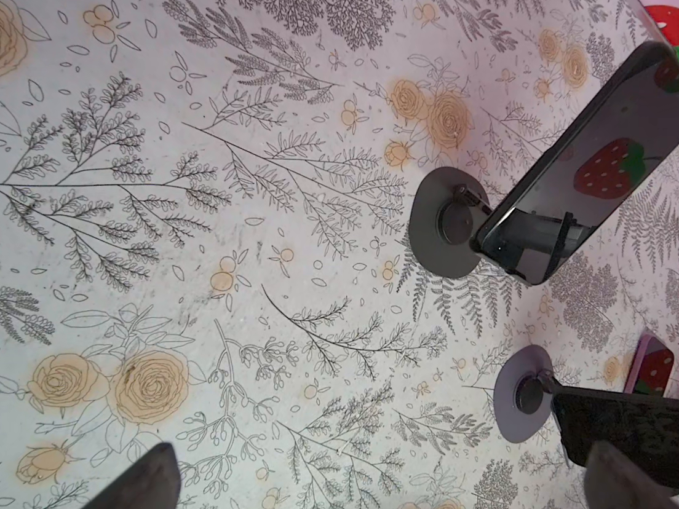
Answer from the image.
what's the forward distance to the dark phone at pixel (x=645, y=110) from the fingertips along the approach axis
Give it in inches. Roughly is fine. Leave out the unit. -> 7
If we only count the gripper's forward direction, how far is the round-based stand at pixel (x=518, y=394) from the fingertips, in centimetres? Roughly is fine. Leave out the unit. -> 20
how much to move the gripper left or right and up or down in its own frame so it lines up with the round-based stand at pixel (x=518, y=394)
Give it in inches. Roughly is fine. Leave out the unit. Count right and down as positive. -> [5, 8]
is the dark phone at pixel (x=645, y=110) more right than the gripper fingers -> yes
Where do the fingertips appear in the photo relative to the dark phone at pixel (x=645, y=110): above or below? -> below
